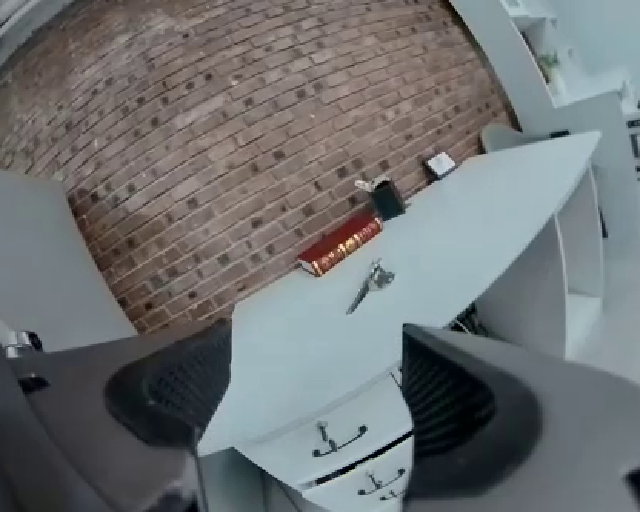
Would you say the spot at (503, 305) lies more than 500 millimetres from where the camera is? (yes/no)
Yes
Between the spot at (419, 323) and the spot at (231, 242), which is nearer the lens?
Between the spot at (231, 242) and the spot at (419, 323), the lens is nearest to the spot at (419, 323).
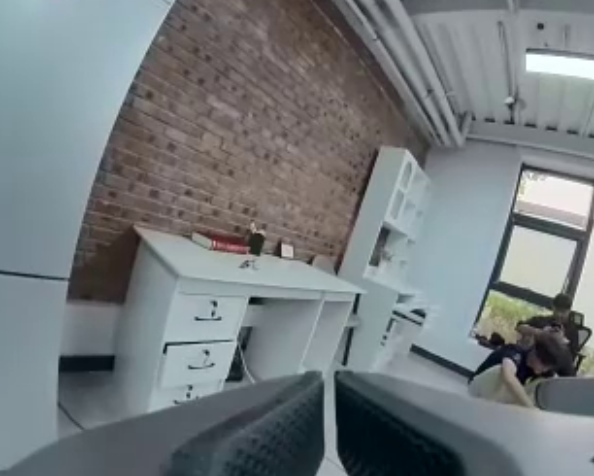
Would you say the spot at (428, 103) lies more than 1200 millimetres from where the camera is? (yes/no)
Yes
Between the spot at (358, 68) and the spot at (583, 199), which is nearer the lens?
Between the spot at (583, 199) and the spot at (358, 68), the lens is nearest to the spot at (358, 68).
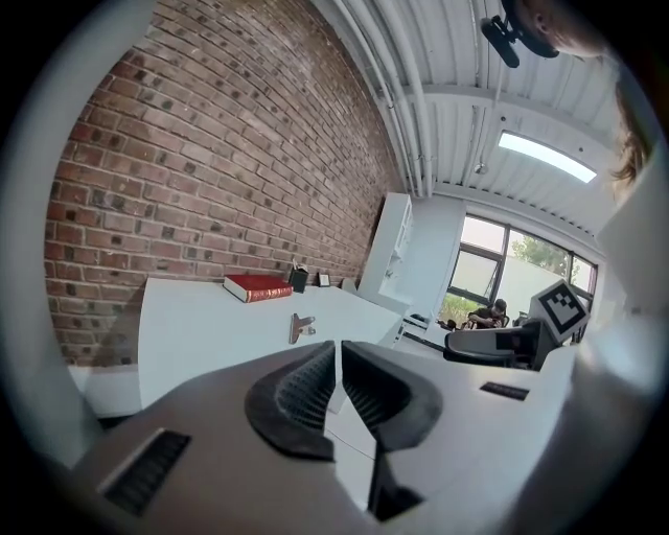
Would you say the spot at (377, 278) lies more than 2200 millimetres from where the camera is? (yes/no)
No
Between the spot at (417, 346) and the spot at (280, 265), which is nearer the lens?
Between the spot at (280, 265) and the spot at (417, 346), the lens is nearest to the spot at (280, 265).
